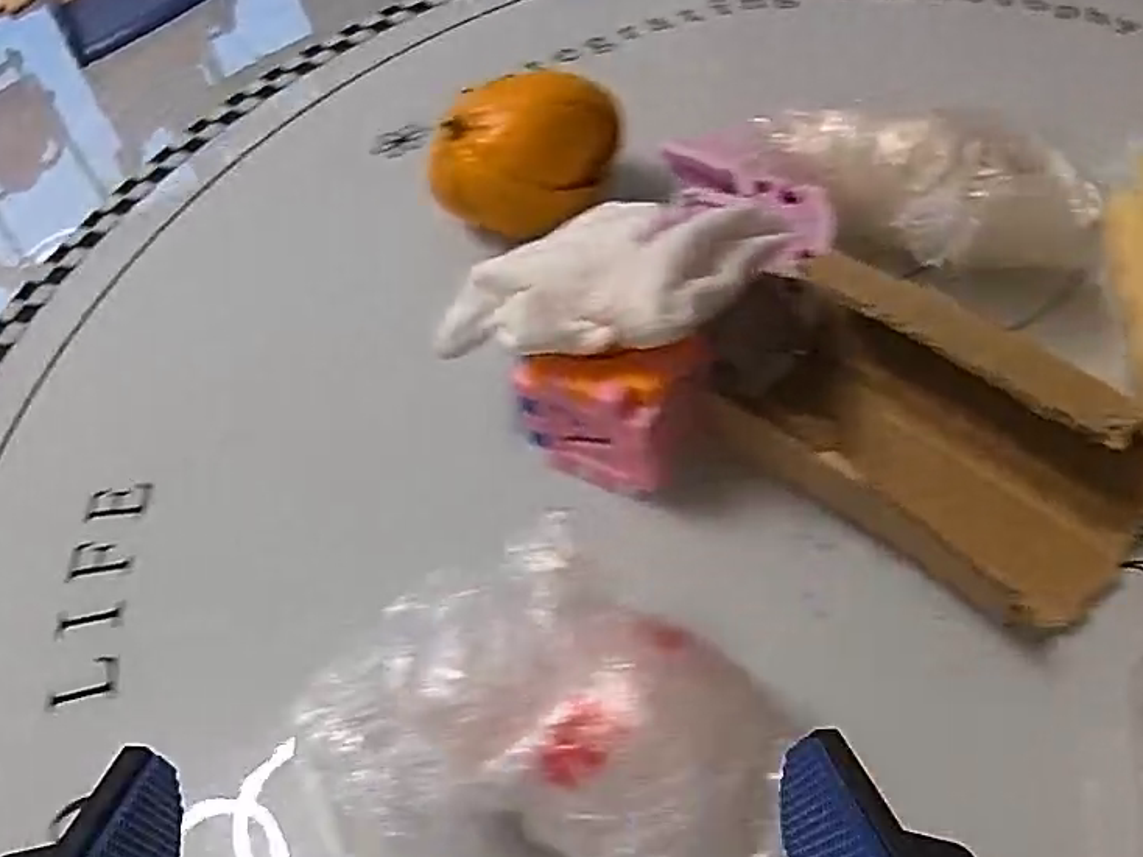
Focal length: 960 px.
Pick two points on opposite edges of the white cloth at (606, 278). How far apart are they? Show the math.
Physical size ≈ 7.0 cm
Edge pixels: (465, 280), (755, 277)
Apparent size = √((755 - 465)² + (280 - 277)²) = 290 px
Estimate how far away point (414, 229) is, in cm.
33.3
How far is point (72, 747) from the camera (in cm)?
24.1
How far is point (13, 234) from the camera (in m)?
1.33
